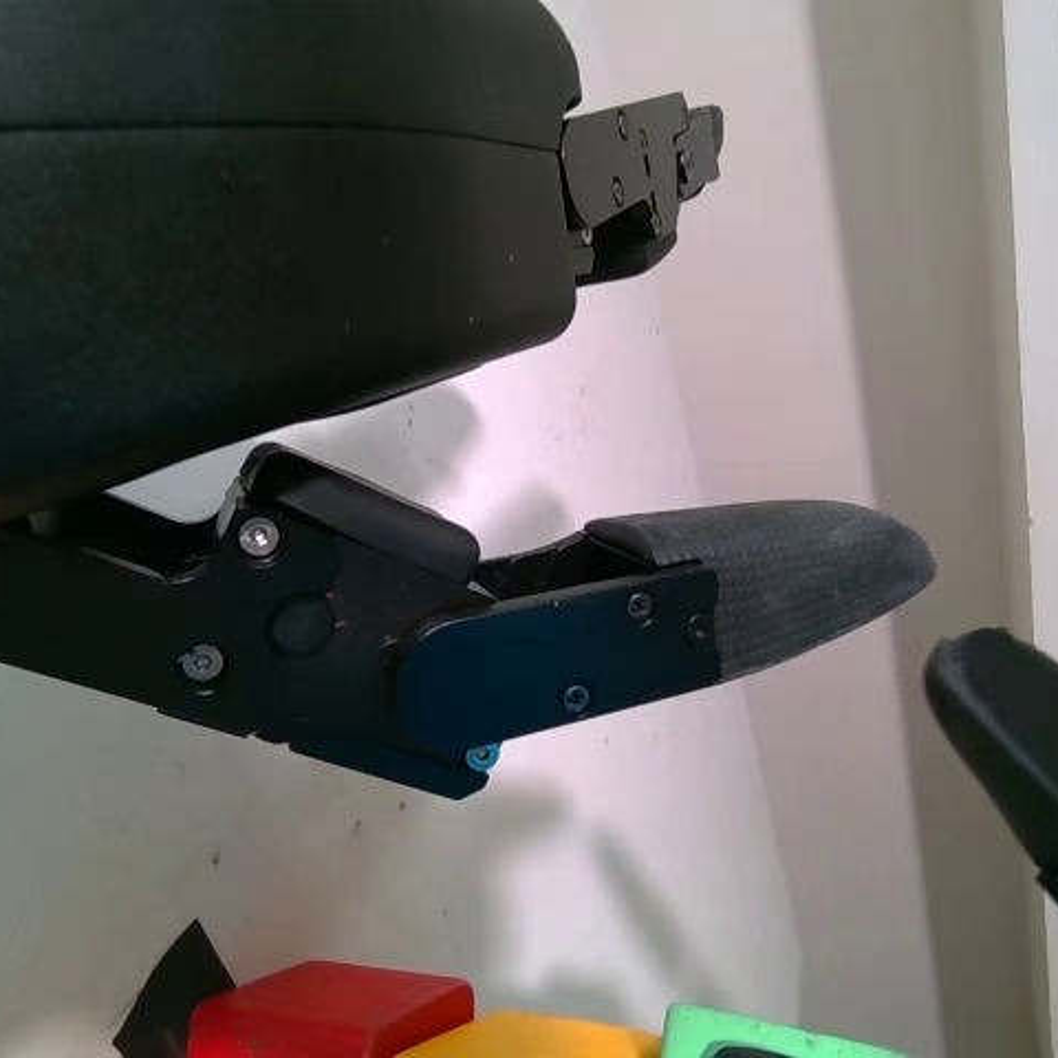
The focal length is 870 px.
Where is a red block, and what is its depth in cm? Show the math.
Position in the image: (318, 1008)
Edges: (197, 1009), (472, 1009)
Span in the image = 472 - 197 = 275 px
Actual span ≈ 6.4 cm
Depth = focal length * actual span / span in the image = 870 * 6.4 / 275 = 20.2 cm
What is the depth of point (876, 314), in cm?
49.8
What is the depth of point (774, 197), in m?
0.492
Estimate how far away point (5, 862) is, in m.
0.160
